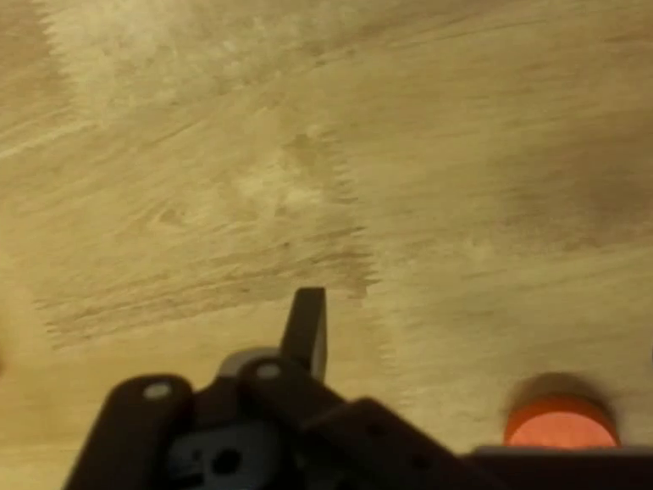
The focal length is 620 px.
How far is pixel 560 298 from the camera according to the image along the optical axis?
19.4cm

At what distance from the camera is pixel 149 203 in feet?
0.725

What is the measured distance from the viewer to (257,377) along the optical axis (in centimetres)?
11.3

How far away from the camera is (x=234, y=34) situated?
7.61 inches

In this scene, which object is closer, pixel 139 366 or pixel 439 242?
pixel 439 242

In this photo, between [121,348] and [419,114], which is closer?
[419,114]

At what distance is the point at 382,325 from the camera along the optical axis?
0.700 feet

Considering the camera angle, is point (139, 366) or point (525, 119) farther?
point (139, 366)

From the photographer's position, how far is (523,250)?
0.628 ft

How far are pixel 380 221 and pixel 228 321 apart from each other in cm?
7.0

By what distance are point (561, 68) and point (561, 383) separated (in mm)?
103

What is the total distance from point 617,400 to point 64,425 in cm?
21.6

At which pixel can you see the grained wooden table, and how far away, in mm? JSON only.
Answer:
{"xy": [423, 143], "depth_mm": 189}

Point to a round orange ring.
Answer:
(561,424)

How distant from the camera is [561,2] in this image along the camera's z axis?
16.6 centimetres

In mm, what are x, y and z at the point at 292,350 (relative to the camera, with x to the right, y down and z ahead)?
(-7, 21, 125)

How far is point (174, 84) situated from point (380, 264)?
0.291 ft

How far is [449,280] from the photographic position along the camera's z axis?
0.661 ft

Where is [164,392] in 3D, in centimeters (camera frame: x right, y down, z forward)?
(-2.7, 2.5, 10.8)
